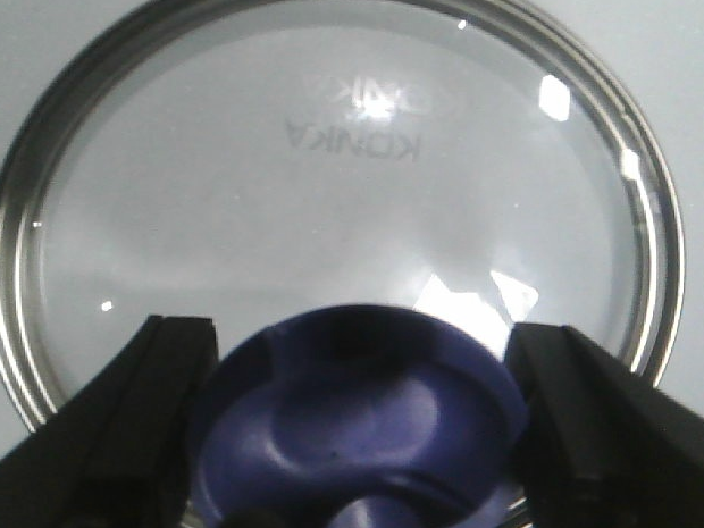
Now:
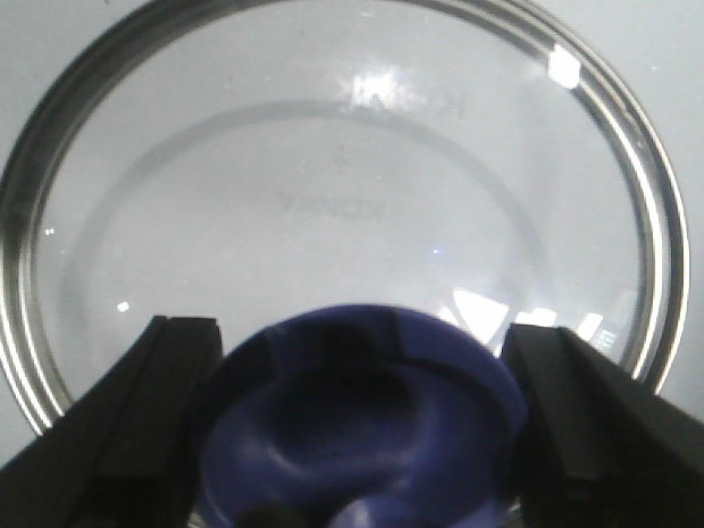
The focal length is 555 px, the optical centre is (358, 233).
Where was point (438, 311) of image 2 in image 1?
[479, 298]
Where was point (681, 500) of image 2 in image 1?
on the gripper
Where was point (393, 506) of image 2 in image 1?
moved
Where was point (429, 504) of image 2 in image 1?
moved
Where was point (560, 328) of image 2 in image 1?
on the gripper
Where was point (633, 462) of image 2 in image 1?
on the gripper
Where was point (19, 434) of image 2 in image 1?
out of view
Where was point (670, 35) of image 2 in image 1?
out of view
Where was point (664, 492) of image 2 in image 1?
on the gripper
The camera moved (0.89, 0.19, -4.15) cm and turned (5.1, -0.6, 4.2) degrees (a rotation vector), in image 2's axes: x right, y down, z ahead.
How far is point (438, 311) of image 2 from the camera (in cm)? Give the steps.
Same point in image 1: (479, 298)
Lens distortion: small
Without the rotation = (479, 298) rotated by (-5.1, 0.6, -4.2) degrees = (493, 339)
Shift in x = 493 - 438 = 55 px
Pixels from centre = 493 - 358 = 135 px
Depth = (focal length * move right - pixels from centre * move ahead) / shift = (555 * 0.89 - 135 * (-4.15)) / 55 = (493.95 - (-560.25)) / 55 = 1054.2 / 55 = 19.2 cm
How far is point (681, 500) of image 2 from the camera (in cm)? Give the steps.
Same point in image 1: it moves with the camera, so can't triangulate
Estimated depth ~ 6.7 cm
